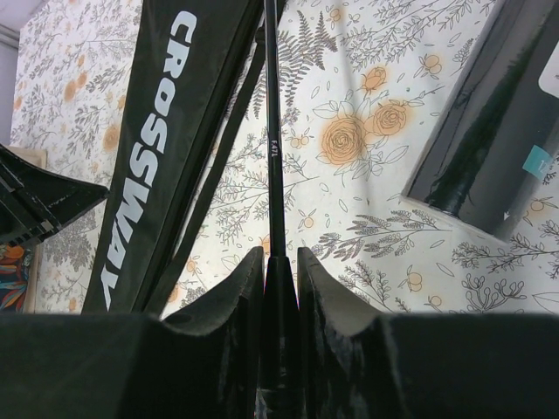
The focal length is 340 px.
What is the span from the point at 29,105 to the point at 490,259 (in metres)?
0.827

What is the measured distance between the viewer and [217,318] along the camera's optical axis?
76 millimetres

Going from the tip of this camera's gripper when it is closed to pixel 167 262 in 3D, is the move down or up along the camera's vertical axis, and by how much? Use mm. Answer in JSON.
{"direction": "down", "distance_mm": 36}

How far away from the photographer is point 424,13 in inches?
10.58

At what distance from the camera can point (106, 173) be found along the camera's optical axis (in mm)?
491

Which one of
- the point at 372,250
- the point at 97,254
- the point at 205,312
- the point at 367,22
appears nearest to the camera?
the point at 205,312

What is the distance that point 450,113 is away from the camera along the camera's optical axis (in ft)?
0.658

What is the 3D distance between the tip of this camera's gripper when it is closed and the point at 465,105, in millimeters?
143

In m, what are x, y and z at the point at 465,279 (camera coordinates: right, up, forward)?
(0.124, -0.045, 0.231)

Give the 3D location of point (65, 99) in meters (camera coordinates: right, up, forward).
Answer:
(-0.382, 0.199, 0.592)

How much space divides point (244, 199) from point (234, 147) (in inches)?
2.34

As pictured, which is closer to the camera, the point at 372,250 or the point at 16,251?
the point at 372,250

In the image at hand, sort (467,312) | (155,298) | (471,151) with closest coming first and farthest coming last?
1. (471,151)
2. (467,312)
3. (155,298)

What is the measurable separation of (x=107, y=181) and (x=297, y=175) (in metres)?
0.315

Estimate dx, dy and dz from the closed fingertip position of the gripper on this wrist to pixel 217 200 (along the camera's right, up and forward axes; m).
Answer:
(-0.067, 0.033, 0.215)

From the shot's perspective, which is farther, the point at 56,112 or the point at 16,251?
the point at 56,112

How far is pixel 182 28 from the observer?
1.356 ft

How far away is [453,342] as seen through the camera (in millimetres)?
32

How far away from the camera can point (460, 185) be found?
0.184 meters

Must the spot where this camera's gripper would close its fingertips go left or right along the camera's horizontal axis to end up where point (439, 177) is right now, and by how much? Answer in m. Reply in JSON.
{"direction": "right", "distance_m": 0.090}

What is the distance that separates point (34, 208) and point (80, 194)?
0.055 meters

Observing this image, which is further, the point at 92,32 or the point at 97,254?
the point at 92,32

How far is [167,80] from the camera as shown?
0.417 metres

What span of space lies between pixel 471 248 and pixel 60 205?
36.2 cm

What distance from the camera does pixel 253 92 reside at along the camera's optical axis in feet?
1.165

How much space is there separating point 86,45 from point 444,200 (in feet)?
2.088

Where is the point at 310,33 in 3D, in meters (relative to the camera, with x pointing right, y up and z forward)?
(0.026, 0.172, 0.326)
